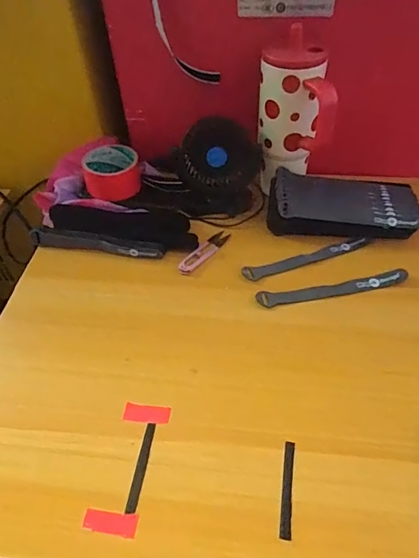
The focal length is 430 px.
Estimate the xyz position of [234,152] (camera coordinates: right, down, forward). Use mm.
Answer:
(38, -189, 638)

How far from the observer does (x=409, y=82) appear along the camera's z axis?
0.603 m

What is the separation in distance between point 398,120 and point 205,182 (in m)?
0.307

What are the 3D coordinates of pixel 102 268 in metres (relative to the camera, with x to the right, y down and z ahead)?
(-0.146, -0.014, 0.578)

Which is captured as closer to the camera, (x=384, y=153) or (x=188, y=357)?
(x=188, y=357)

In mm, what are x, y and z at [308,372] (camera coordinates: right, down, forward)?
(112, 105, 479)

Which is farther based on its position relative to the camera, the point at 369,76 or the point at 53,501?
the point at 369,76

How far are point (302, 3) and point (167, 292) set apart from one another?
0.415 m

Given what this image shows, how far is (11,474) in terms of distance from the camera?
0.421m

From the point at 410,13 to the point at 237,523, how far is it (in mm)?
626

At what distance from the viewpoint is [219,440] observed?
1.416ft

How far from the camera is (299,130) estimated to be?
0.593 m

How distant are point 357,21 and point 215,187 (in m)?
0.289

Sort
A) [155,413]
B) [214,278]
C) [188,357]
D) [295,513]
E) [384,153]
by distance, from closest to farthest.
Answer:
1. [295,513]
2. [155,413]
3. [188,357]
4. [214,278]
5. [384,153]

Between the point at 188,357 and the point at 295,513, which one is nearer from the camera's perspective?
the point at 295,513

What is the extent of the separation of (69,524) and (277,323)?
0.302 m

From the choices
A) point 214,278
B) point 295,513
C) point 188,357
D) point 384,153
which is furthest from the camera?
point 384,153

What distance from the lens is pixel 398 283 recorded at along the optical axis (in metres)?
0.547

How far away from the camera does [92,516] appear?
38.8cm

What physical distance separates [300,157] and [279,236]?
121 millimetres

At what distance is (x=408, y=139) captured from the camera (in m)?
0.669

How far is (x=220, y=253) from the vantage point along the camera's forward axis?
1.980 ft

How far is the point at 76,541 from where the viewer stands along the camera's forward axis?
377 mm
